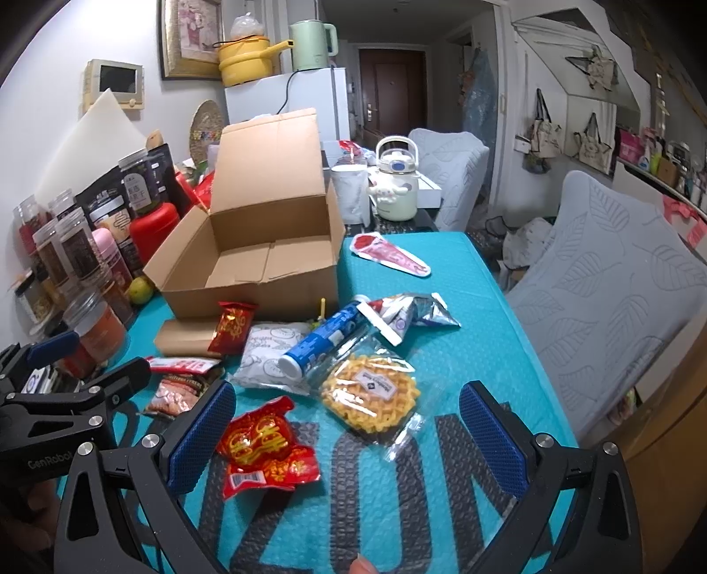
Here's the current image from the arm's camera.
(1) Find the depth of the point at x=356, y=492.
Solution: 19.1 cm
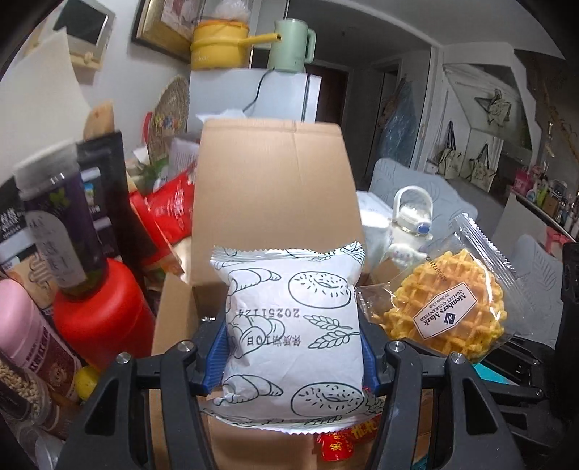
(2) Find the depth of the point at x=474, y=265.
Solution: 10.5 cm
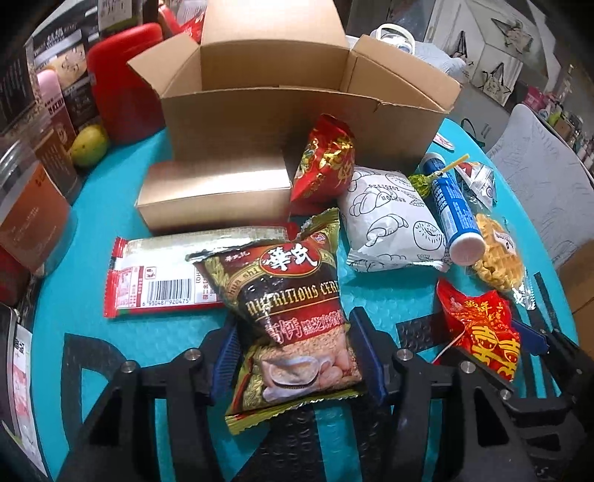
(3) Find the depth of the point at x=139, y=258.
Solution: 12.3 cm
